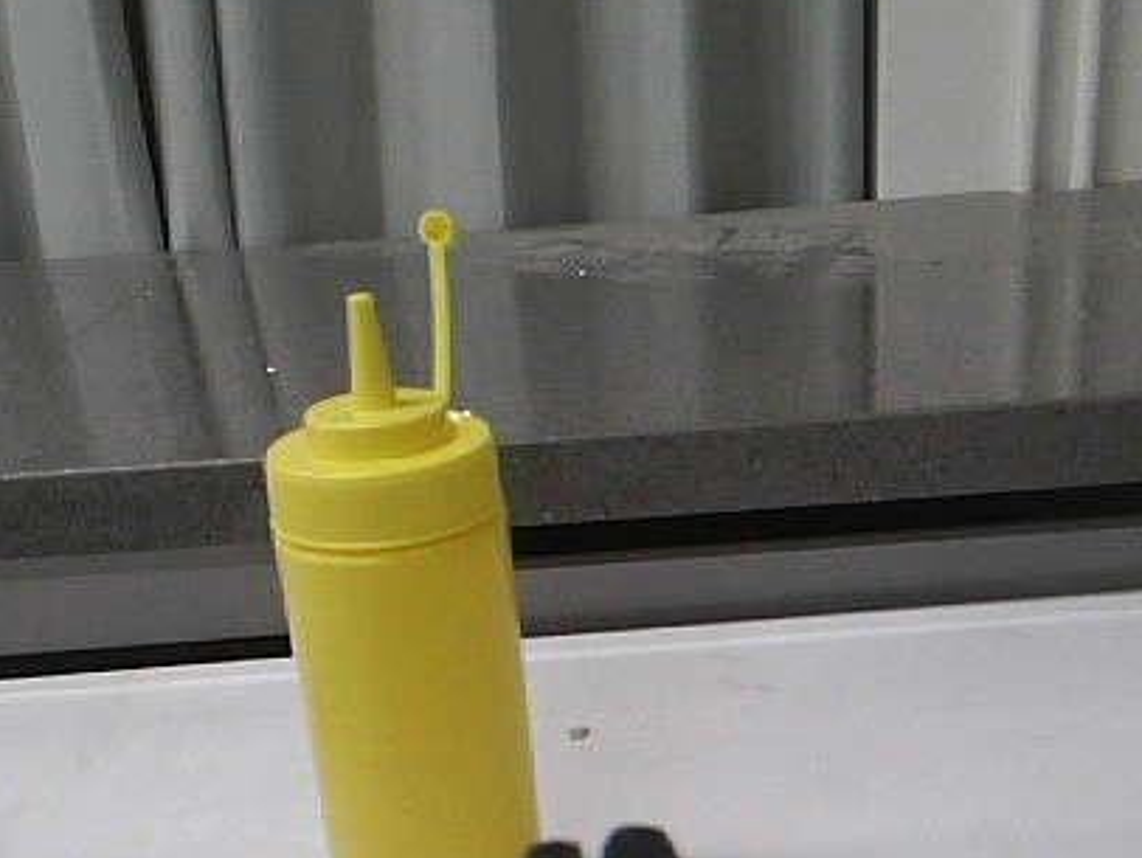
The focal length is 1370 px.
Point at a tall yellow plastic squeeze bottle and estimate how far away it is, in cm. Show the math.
Pixel: (383, 488)
Endpoints: (290, 629), (515, 597)
Size in pixels = sqrt((515 - 290)^2 + (629 - 597)^2) = 227 px
Physical size ≈ 5.9 cm
Distance = focal length * physical size / size in pixels = 1370 * 5.9 / 227 = 35.6 cm
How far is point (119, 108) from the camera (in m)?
1.13
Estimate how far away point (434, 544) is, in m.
0.34
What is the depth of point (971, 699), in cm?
52.4
